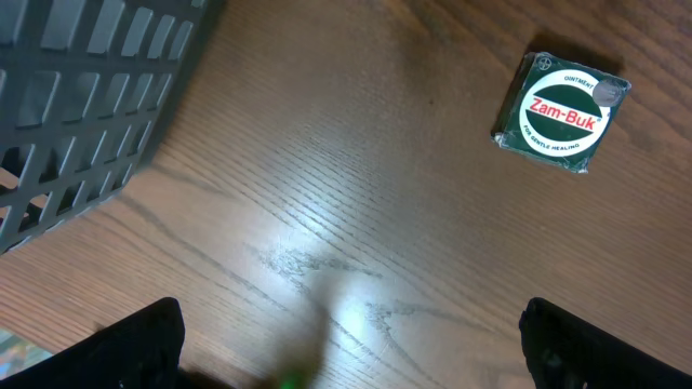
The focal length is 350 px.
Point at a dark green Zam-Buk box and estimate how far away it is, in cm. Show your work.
Pixel: (566, 97)
Edge pixels: (544, 161), (578, 63)
Size in pixels = √((578 - 544)² + (161 - 63)²) = 104 px
Actual size ≈ 6.5 cm
Depth = focal length · actual size / size in pixels = 350 · 6.5 / 104 = 21.9 cm
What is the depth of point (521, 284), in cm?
28.9
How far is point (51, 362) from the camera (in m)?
0.064
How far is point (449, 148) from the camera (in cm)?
26.8
